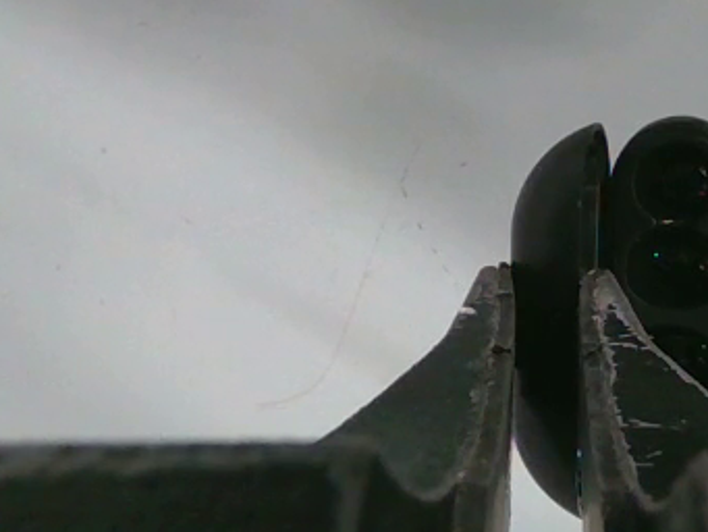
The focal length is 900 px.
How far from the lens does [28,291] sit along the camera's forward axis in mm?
571

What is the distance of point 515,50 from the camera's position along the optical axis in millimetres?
447

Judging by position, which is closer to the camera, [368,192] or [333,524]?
[333,524]

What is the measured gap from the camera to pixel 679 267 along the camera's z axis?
0.452 feet

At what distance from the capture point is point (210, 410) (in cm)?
52.2

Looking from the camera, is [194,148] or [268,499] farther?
[194,148]

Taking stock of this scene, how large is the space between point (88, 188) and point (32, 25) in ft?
0.35

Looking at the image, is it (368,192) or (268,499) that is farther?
(368,192)

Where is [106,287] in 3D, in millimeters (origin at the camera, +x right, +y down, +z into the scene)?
(-132, 10, 549)

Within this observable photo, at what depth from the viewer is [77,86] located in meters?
0.56

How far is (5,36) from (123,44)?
81 millimetres

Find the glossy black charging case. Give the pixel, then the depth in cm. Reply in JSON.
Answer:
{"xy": [684, 223], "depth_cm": 13.8}

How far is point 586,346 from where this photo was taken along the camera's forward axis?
0.11m

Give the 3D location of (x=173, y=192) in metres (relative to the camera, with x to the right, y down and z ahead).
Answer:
(-0.096, -0.042, 0.531)

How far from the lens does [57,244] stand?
56.3cm

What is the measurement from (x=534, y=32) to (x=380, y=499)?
0.43 m

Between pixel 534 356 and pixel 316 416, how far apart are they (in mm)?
383

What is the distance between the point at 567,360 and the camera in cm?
11.9
